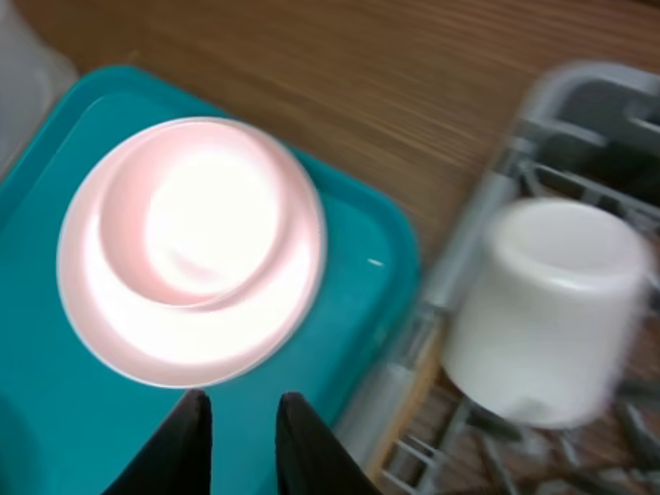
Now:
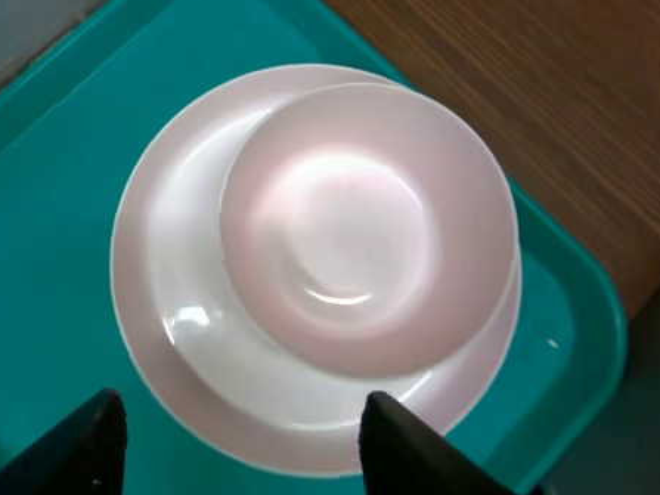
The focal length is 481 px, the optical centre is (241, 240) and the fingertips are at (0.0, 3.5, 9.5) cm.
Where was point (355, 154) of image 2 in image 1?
[179, 176]
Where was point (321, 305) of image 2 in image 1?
[201, 277]
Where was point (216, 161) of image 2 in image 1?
[98, 224]
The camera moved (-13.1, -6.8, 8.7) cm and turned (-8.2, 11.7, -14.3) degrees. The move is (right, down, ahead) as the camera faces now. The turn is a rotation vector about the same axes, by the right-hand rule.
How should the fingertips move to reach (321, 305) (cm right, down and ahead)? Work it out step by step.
Match in image 1: (201, 277)
Lens distortion: small
Corrected for the turn = (201, 277) rotated by (8.2, -11.7, 14.3) degrees = (100, 185)
Shift in x = 100 - 321 = -221 px
Pixels from centre = 100 - 241 = -141 px
Depth = (focal length * move right - pixels from centre * move ahead) / shift = (481 * (-13.1) - (-141) * 8.7) / (-221) = (-6301.1 - (-1226.7)) / (-221) = -5074.4 / (-221) = 23.0 cm
Right of the camera = (x - centre x) * depth / focal length = (321 - 241) * 23.0 / 481 = 3.8 cm
Down from the camera = (y - centre y) * depth / focal length = (305 - 240) * 23.0 / 481 = 3.1 cm
From the fingertips = (right, down, depth) - fingertips = (3.8, 3.1, 23.0) - (0.0, 3.5, 9.5) = (3.8, -0.4, 13.5) cm
Is that point where the fingertips would close? no
